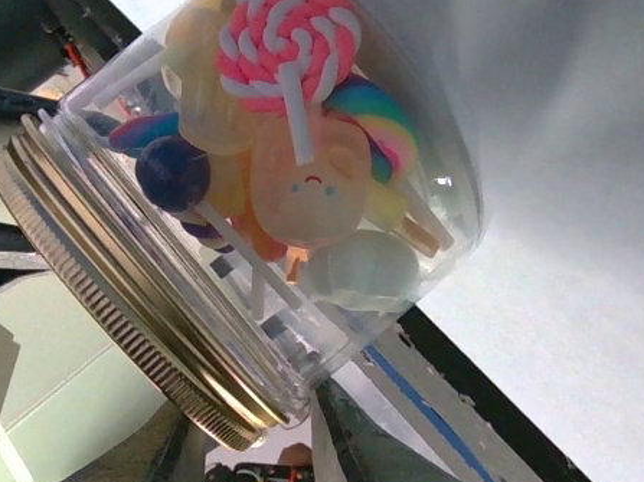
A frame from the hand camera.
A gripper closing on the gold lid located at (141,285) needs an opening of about 18 millimeters.
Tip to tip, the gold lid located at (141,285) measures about 67 millimeters.
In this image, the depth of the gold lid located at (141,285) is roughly 100 millimeters.
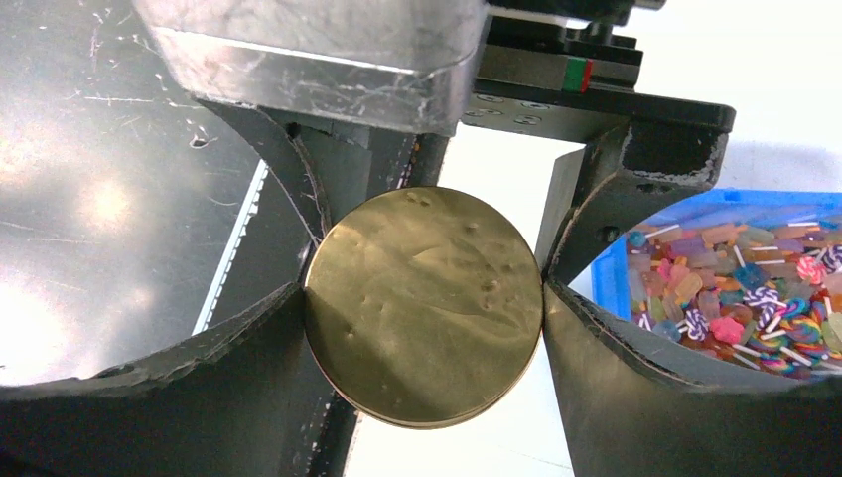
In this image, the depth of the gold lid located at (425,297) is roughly 142 millimeters.
